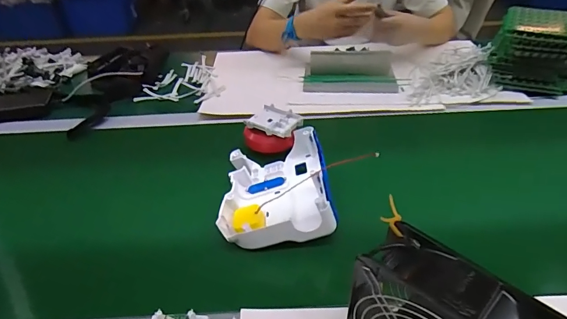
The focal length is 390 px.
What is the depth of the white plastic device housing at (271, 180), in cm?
55.3
